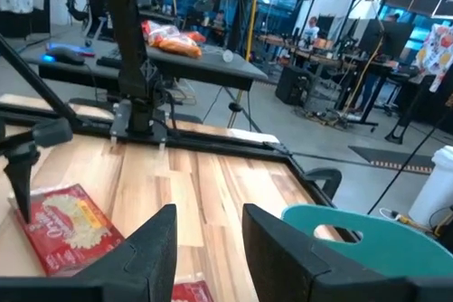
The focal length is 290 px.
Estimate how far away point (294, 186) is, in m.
0.64
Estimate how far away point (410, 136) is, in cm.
423.6
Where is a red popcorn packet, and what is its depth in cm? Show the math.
Location: (71, 233)
Edge pixels: (30, 241), (96, 207)
Apparent size = √((96 - 30)² + (241 - 207)²) = 74 px
Physical size ≈ 9.8 cm
Depth = focal length × physical size / apparent size = 290 × 9.8 / 74 = 38.4 cm
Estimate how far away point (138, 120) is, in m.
0.66
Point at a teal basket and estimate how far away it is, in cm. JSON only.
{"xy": [395, 250], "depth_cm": 33.8}
